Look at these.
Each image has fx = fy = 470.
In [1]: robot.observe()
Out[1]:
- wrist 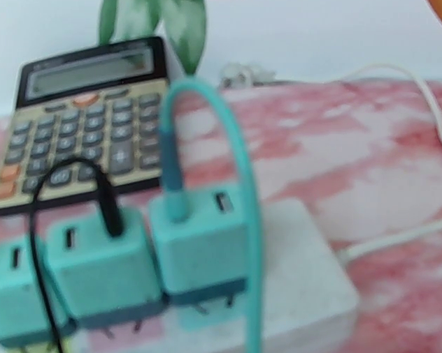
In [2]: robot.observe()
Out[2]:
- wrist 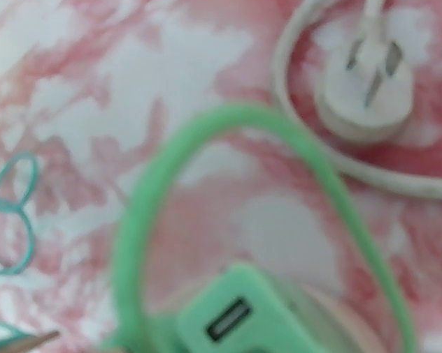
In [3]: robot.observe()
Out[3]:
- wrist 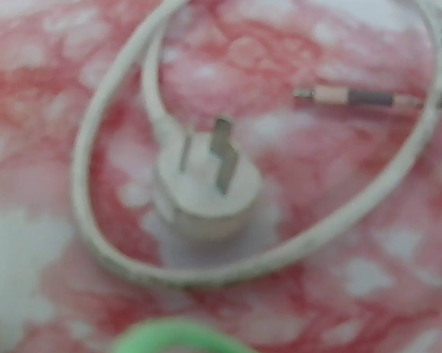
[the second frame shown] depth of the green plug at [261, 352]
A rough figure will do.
9 centimetres

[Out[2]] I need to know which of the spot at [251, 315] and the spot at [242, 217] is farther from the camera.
the spot at [242, 217]

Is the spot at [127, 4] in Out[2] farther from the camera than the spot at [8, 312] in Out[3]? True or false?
true

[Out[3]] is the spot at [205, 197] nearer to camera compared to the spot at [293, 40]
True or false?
true

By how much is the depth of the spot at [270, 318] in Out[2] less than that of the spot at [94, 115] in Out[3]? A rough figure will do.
9 centimetres

